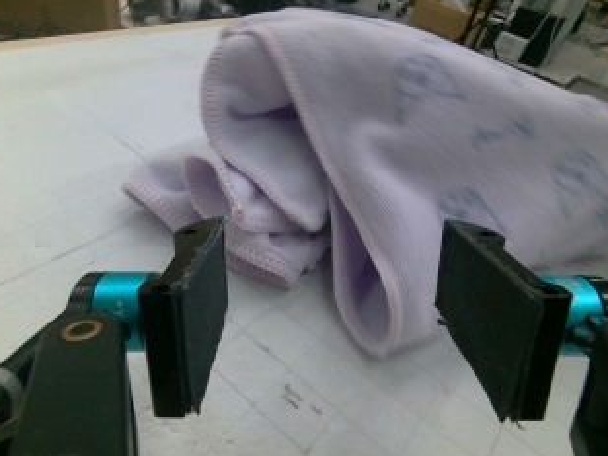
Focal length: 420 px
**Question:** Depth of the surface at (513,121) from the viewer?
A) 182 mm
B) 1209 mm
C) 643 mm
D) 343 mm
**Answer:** A

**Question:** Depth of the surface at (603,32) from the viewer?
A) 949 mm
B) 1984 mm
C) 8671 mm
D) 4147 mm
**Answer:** D

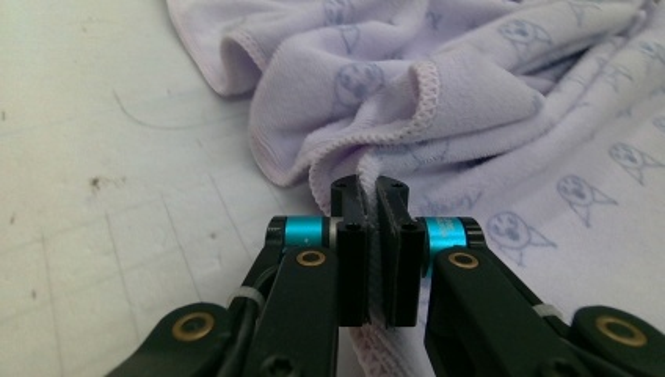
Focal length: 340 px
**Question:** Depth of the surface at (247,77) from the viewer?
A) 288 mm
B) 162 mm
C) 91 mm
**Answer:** B

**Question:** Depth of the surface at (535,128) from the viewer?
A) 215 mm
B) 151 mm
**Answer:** B

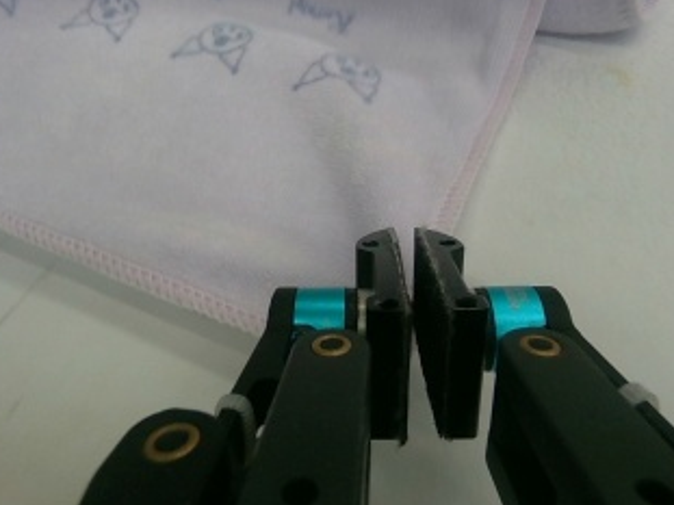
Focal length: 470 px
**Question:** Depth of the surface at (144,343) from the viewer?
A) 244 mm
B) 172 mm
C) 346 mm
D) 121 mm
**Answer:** D

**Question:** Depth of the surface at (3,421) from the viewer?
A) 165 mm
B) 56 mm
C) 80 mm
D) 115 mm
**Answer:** D

